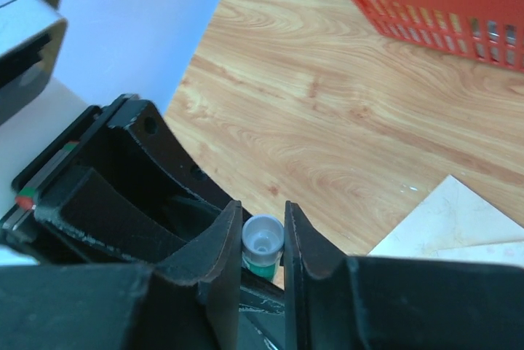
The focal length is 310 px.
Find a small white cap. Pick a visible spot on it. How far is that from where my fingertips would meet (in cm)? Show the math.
Where the fingertips would meet: at (249, 211), depth ≈ 14.9 cm
Small white cap: at (263, 229), depth ≈ 13.5 cm
Forward = object depth − fingertip depth = 13.5 − 14.9 = -1.4 cm
Right of the fingertips ≈ 0.7 cm
Down from the fingertips ≈ 0.6 cm
Straight-line distance = √(forward² + right² + down²) = √((-1.4)² + 0.7² + 0.6²) = 1.7 cm
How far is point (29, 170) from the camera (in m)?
0.11
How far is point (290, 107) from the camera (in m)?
0.50
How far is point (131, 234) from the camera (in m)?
0.12
